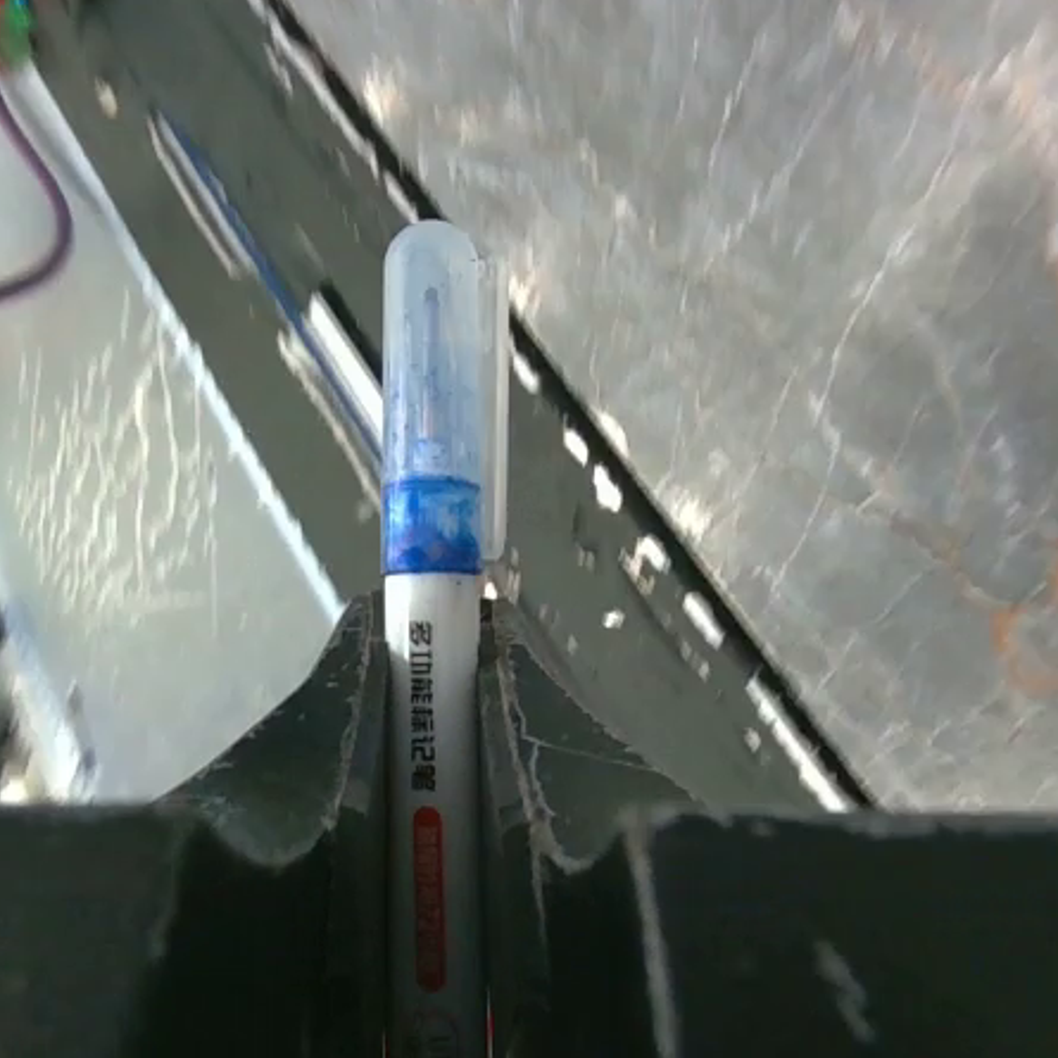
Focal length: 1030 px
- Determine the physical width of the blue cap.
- 0.014 m.
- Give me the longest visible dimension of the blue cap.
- 0.042 m.
